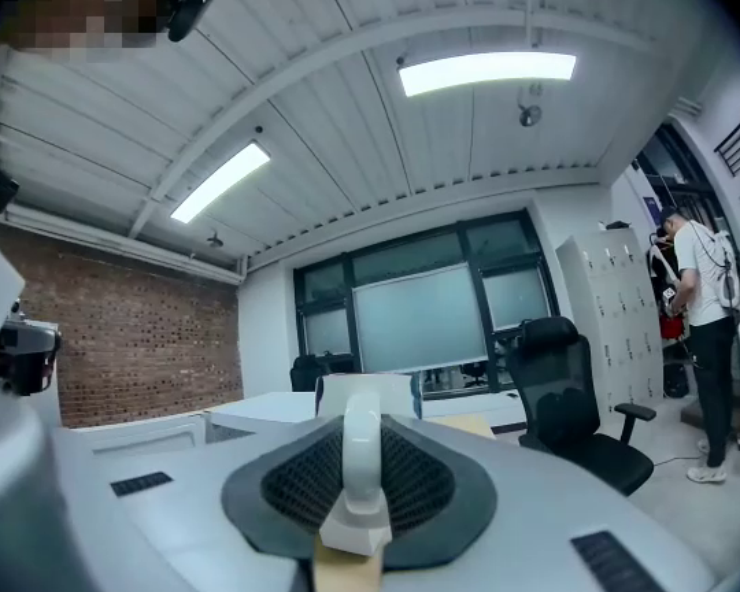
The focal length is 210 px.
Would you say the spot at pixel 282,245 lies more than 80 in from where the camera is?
yes
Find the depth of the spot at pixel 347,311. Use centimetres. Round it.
~296 cm
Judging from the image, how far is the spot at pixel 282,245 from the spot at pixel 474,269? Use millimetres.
~2789 mm
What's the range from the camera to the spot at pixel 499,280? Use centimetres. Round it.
~243 cm
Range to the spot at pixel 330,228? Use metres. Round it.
~2.86 m
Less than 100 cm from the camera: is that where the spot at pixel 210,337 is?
no
